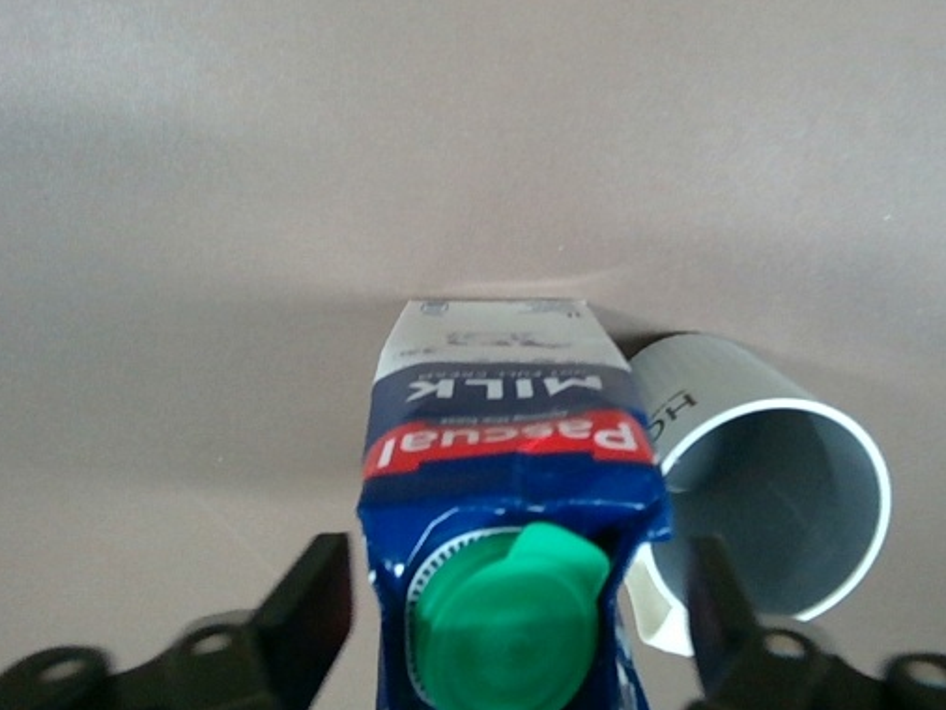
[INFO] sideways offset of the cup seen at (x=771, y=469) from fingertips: right by 9 centimetres
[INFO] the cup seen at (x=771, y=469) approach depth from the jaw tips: 13 centimetres
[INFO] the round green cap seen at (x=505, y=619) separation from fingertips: 4 centimetres
